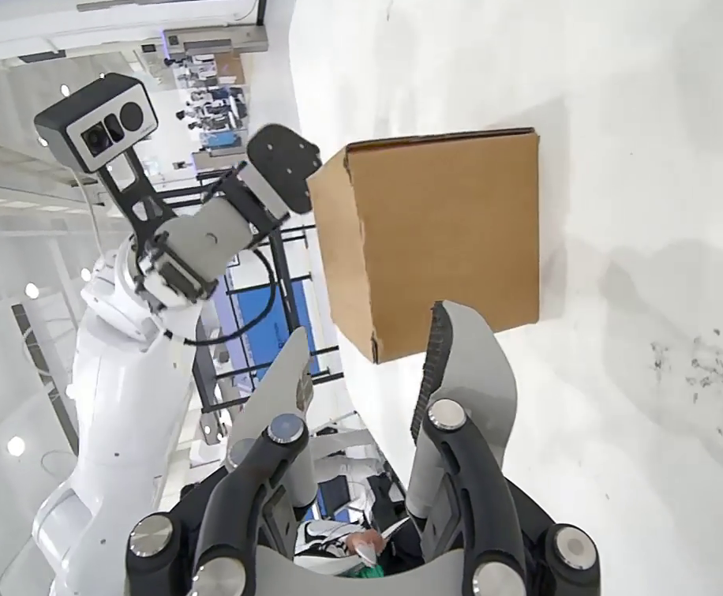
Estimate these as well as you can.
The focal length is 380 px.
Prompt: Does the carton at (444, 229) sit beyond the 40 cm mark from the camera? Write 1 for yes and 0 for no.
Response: 0

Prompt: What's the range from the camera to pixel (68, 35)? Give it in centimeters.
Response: Estimated at 300.7 cm.

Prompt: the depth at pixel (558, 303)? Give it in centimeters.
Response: About 16.3 cm.

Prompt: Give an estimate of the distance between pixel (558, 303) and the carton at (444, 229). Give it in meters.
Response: The distance is about 0.062 m.

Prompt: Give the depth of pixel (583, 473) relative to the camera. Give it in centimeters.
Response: Close to 16.3 cm.

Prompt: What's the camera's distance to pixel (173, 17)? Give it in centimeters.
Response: Around 318.1 cm.

